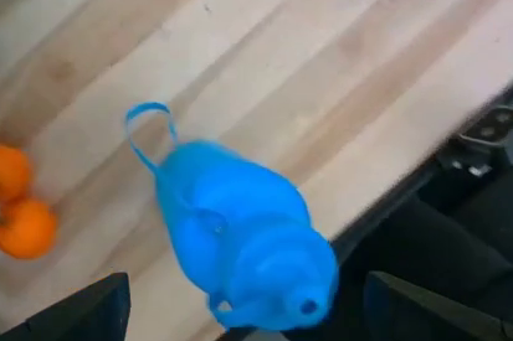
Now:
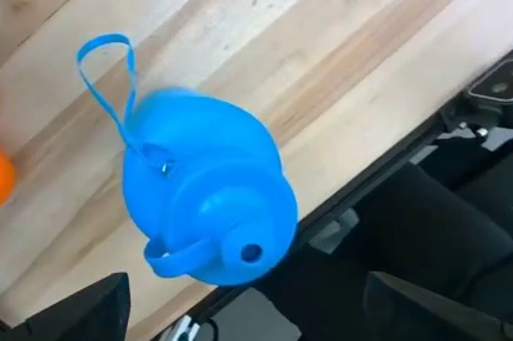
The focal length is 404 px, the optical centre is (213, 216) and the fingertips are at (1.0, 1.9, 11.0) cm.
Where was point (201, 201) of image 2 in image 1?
[259, 264]
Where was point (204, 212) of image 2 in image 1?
[261, 273]
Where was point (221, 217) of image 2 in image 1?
[277, 278]
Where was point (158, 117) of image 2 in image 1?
[201, 178]
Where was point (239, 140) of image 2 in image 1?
[277, 205]
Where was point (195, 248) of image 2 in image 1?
[257, 304]
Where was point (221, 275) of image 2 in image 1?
[279, 324]
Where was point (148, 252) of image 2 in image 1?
[211, 305]
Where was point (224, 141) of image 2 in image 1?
[269, 206]
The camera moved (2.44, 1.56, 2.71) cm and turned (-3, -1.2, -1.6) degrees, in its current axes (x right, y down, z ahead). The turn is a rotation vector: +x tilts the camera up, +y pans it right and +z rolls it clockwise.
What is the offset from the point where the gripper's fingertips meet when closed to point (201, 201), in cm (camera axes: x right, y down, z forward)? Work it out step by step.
In image 1: (259, 264)
Lens distortion: small
With the camera's turn undone = (259, 264) rotated by (3, 1.2, 1.6) degrees = (266, 244)
Shift in x = 266 - 201 = 65 px
Pixels from centre = 266 - 213 = 53 px
Depth = (focal length · move right - pixels from centre · move ahead) / shift = (404 · 2.44 - 53 · 2.71) / 65 = (985.76 - 143.63) / 65 = 842.13 / 65 = 13.0 cm
Right of the camera = (x - centre x) · depth / focal length = (201 - 213) · 13.0 / 404 = -0.4 cm
Down from the camera = (y - centre y) · depth / focal length = (201 - 216) · 13.0 / 404 = -0.5 cm
Offset = (right, down, depth) - fingertips = (-0.4, -0.5, 13.0) - (1.0, 1.9, 11.0) = (-1.4, -2.4, 2.0) cm
Between the fingers? no
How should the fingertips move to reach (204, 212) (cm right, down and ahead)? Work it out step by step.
In image 1: (261, 273)
Lens distortion: small
With the camera's turn undone = (261, 273) rotated by (3, 1.2, 1.6) degrees = (268, 253)
Shift in x = 268 - 204 = 64 px
Pixels from centre = 268 - 213 = 55 px
Depth = (focal length · move right - pixels from centre · move ahead) / shift = (404 · 2.44 - 55 · 2.71) / 64 = (985.76 - 149.05) / 64 = 836.71 / 64 = 13.1 cm
Right of the camera = (x - centre x) · depth / focal length = (204 - 213) · 13.1 / 404 = -0.3 cm
Down from the camera = (y - centre y) · depth / focal length = (212 - 216) · 13.1 / 404 = -0.1 cm
Offset = (right, down, depth) - fingertips = (-0.3, -0.1, 13.1) - (1.0, 1.9, 11.0) = (-1.3, -2.0, 2.1) cm
Between the fingers? no
